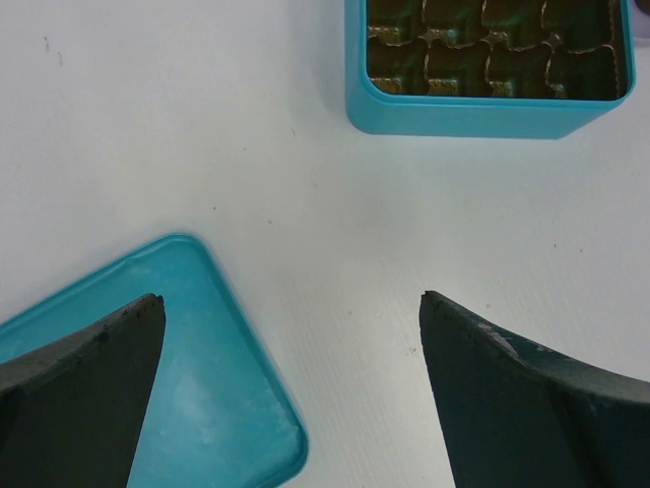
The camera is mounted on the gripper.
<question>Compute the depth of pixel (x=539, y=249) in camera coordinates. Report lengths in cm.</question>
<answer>33.8 centimeters</answer>
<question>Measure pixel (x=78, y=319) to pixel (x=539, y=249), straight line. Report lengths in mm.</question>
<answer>339 millimeters</answer>
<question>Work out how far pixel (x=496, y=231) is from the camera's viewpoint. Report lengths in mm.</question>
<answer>337 millimeters</answer>
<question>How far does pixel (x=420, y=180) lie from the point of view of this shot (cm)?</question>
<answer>33.5 centimeters</answer>
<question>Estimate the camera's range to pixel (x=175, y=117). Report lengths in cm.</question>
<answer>32.2 centimeters</answer>
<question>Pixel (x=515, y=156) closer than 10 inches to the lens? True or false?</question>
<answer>false</answer>
